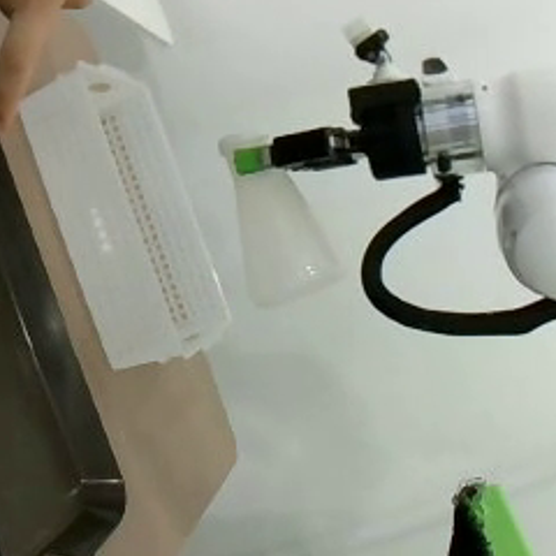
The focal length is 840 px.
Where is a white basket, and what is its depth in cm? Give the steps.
Location: (130, 228)
Edge pixels: (73, 72), (176, 355)
Span in pixels = sqrt((176 - 73)^2 + (355 - 72)^2) = 301 px
Actual span ≈ 26.9 cm
Distance from the camera = focal length * actual span / span in pixels = 840 * 26.9 / 301 = 75.1 cm
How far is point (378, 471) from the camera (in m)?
1.702
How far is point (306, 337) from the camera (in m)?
1.688
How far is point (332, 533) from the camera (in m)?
1.750
